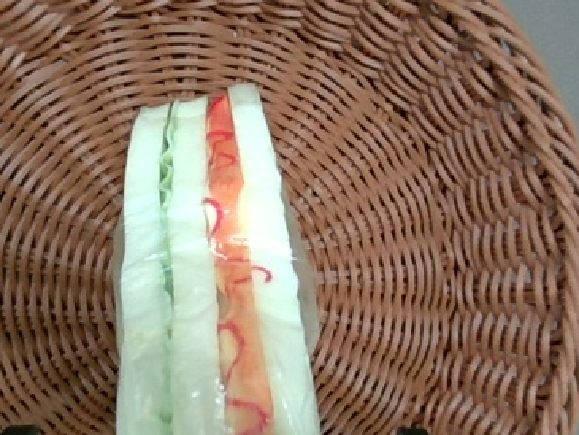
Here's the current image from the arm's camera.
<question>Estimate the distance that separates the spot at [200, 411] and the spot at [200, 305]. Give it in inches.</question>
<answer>Around 1 inch</answer>
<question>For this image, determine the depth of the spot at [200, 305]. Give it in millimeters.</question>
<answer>Around 151 millimeters</answer>
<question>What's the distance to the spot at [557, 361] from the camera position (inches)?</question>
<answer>Around 9 inches</answer>
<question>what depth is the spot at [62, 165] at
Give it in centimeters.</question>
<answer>Around 24 centimeters</answer>
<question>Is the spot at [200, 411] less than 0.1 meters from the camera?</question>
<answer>No</answer>
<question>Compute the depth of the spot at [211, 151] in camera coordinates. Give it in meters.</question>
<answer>Around 0.18 meters</answer>
